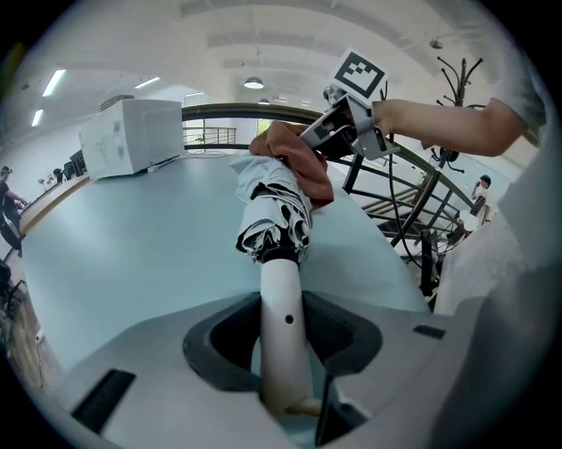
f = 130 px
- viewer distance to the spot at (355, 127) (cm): 15.0
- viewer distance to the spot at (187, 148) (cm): 66.0
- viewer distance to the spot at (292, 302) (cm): 8.5
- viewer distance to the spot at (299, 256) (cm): 10.8
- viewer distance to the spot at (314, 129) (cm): 17.0
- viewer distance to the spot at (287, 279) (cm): 9.5
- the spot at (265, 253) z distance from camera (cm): 10.4
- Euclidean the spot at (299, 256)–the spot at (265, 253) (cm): 2.8
